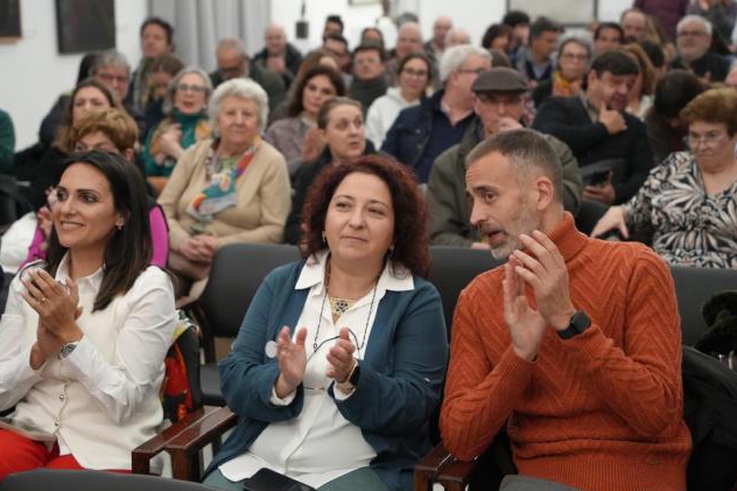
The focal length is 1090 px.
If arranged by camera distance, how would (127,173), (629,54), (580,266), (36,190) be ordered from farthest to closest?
1. (629,54)
2. (36,190)
3. (127,173)
4. (580,266)

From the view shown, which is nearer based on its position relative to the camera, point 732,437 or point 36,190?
point 732,437

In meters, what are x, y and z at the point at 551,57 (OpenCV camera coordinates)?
(1.52, -1.57, 9.16)

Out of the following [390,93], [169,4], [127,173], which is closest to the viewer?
[127,173]

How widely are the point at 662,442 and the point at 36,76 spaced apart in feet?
24.8

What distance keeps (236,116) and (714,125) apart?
81.9 inches

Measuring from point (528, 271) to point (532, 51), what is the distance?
23.0ft

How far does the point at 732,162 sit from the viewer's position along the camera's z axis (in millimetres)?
3971

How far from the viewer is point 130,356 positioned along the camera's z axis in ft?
9.22

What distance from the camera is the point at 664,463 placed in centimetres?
242

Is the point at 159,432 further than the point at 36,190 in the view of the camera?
No

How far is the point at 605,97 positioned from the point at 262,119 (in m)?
1.71

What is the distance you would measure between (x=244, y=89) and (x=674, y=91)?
6.90ft

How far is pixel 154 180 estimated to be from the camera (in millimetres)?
5685

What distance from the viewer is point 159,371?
290cm

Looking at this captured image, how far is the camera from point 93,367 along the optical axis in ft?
8.92

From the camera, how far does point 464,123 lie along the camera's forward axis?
212 inches

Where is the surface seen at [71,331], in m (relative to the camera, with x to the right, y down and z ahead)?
(-0.74, 0.22, 2.73)

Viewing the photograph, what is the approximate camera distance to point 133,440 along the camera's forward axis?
2833 millimetres

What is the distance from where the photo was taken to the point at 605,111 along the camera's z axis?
5.38 metres

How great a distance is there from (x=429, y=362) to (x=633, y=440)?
539mm

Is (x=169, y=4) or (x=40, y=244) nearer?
(x=40, y=244)

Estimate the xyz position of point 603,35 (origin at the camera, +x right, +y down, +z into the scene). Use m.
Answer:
(1.83, -1.64, 8.57)
